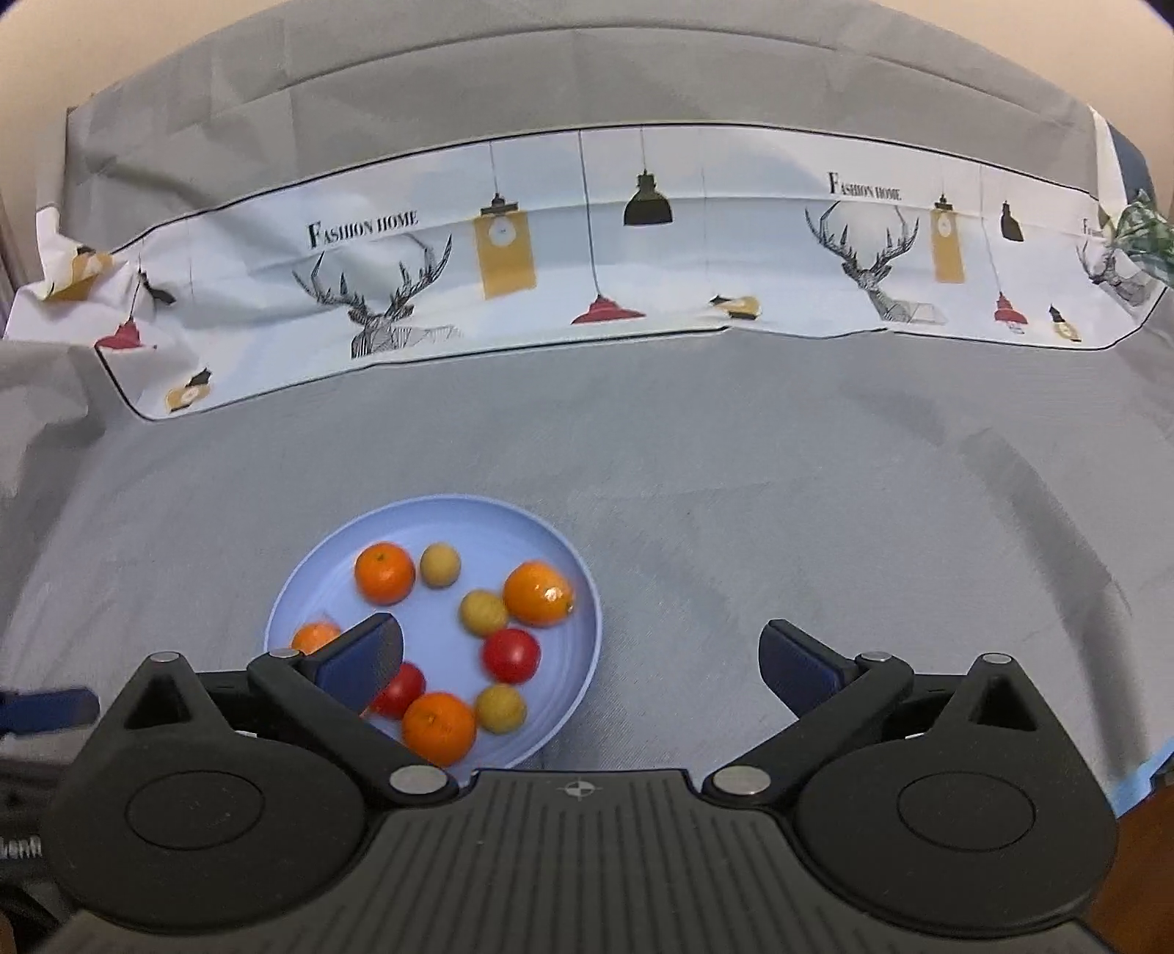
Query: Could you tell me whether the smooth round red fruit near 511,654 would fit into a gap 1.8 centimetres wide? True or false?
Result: False
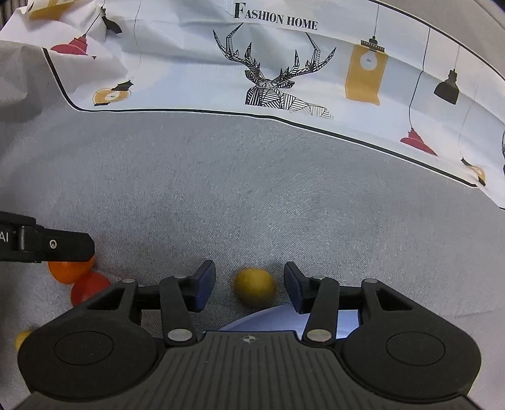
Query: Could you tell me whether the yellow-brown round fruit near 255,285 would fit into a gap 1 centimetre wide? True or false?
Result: False
